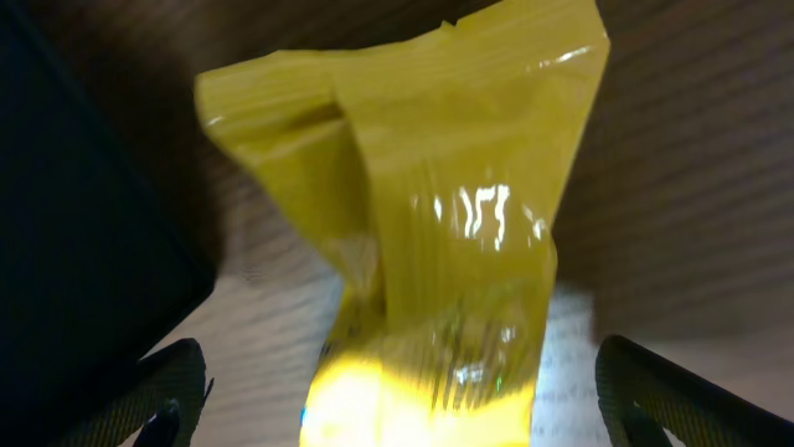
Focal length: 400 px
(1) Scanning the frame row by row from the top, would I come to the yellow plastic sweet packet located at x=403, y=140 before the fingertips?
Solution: Yes.
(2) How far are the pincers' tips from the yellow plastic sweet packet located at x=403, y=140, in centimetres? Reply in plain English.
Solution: The distance from the fingertips to the yellow plastic sweet packet located at x=403, y=140 is 6.0 cm.
